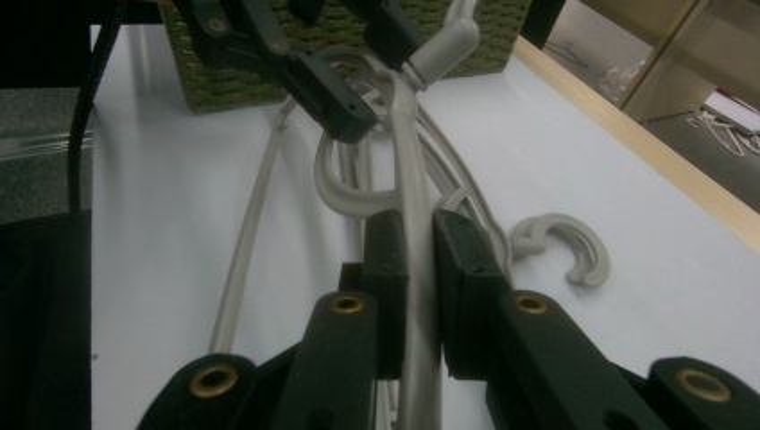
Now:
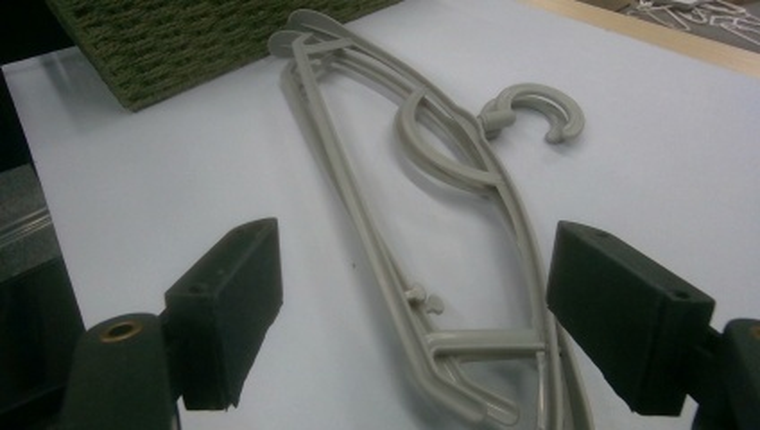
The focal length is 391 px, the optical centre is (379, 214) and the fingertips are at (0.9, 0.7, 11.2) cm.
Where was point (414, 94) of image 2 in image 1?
[460, 191]
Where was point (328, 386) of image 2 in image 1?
out of view
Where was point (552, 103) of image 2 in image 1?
[585, 242]
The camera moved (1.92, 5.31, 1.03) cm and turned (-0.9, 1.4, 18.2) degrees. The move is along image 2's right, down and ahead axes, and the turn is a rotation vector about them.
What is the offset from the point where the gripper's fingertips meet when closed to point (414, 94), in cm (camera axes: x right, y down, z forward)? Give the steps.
In image 1: (460, 191)
Lens distortion: small
Corrected for the turn = (460, 191) rotated by (0.9, -1.4, -18.2) degrees = (438, 162)
Parallax in y = 162 - 94 = 68 px
Pixels from centre = 162 - 214 = -52 px
Depth = (focal length * move down - pixels from centre * move ahead) / parallax = (391 * 5.31 - (-52) * 1.03) / 68 = (2076.21 - (-53.56)) / 68 = 2129.77 / 68 = 31.3 cm
Right of the camera = (x - centre x) * depth / focal length = (414 - 379) * 31.3 / 391 = 2.8 cm
Down from the camera = (y - centre y) * depth / focal length = (94 - 214) * 31.3 / 391 = -9.6 cm
From the fingertips = (right, down, depth) - fingertips = (2.8, -9.6, 31.3) - (0.9, 0.7, 11.2) = (1.9, -10.3, 20.1) cm
Is that point where the fingertips would close? no
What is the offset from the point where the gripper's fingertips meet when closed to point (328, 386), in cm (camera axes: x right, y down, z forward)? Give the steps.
In image 1: out of view, so can't triangulate
Depth by eye: about 18.4 cm
Right of the camera = (x - centre x) * depth / focal length = (328 - 379) * 18.4 / 391 = -2.4 cm
Down from the camera = (y - centre y) * depth / focal length = (386 - 214) * 18.4 / 391 = 8.1 cm
From the fingertips = (right, down, depth) - fingertips = (-2.4, 8.1, 18.4) - (0.9, 0.7, 11.2) = (-3.3, 7.4, 7.2) cm
Is that point where the fingertips would close? no
